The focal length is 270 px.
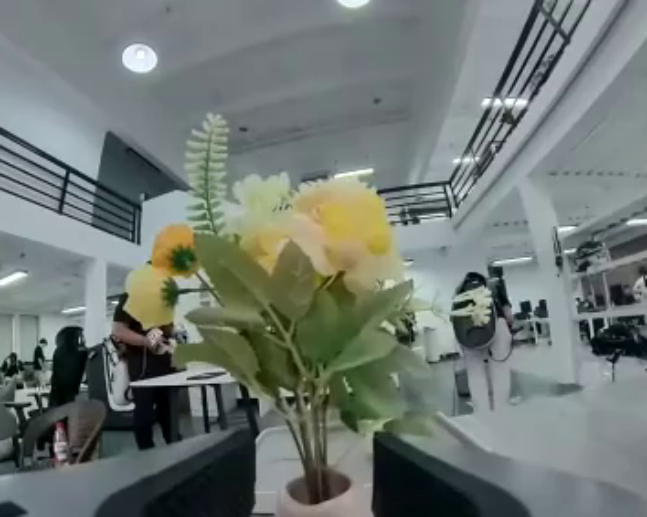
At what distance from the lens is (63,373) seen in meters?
1.26

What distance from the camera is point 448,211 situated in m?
4.67

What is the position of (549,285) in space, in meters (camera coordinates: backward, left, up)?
(-2.310, -2.238, -0.217)

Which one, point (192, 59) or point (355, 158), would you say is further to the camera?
point (355, 158)

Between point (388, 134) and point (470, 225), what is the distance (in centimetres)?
279.7

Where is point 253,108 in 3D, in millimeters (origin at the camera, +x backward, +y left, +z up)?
(-4626, 1231, 2709)

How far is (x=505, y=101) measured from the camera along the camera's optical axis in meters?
2.79

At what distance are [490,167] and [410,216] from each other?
1.89 metres

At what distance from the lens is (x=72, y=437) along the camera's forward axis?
841 mm

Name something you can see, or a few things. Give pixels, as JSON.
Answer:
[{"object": "stems", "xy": [313, 450]}]

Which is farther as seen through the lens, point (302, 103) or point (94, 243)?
point (302, 103)

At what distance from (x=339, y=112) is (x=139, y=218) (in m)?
4.02

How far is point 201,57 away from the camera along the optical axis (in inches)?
134.61

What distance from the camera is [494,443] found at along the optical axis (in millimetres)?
329

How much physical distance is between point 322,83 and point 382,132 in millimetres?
1748

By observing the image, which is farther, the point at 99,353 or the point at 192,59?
the point at 192,59

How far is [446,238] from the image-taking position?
4.51m

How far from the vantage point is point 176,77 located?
3.59m
